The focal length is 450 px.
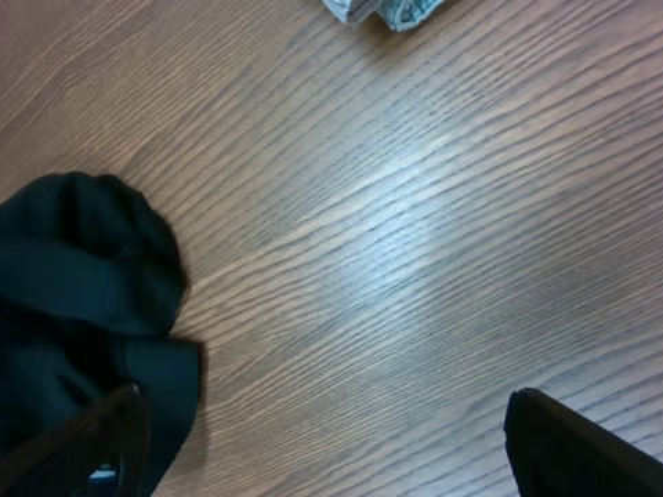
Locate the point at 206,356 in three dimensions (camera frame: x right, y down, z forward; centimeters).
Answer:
(-9.9, 8.6, 35.5)

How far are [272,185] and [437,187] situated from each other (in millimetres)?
118

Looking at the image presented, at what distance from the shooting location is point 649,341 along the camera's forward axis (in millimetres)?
268

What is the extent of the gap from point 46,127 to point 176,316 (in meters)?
0.21

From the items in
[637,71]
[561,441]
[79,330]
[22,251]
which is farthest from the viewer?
[79,330]

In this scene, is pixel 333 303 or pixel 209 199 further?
pixel 209 199

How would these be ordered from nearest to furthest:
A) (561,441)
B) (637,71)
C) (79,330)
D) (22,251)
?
1. (561,441)
2. (637,71)
3. (22,251)
4. (79,330)

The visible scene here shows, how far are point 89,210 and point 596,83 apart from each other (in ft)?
1.18

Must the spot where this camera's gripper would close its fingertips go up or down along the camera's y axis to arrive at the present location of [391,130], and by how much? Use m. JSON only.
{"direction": "up", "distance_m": 0.114}

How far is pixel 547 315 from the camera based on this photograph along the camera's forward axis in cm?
28.3

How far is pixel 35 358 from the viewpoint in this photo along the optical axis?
0.30 m

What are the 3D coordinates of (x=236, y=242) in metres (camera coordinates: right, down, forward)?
(-0.072, -0.005, 0.341)

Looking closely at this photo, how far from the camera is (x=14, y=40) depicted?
391 mm

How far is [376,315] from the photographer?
12.36 inches

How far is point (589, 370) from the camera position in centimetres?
27.8

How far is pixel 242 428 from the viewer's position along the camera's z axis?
35.0 cm

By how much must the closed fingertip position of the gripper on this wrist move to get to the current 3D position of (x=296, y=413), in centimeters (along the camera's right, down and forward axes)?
(-2.5, 9.0, 24.1)

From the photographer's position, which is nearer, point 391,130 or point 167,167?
point 391,130

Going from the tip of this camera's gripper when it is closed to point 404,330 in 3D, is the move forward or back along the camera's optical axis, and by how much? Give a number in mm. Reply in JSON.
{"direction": "forward", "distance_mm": 214}

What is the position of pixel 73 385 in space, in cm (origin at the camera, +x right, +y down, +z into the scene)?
(-17.6, 9.4, 30.3)

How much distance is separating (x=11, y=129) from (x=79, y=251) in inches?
7.48

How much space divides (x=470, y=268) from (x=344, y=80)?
0.504 ft

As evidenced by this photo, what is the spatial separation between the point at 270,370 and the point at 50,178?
0.739 ft

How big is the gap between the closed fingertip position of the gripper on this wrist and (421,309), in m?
0.22

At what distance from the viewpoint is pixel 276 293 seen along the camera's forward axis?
0.33 metres

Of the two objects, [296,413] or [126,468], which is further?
[296,413]

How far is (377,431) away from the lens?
319 mm
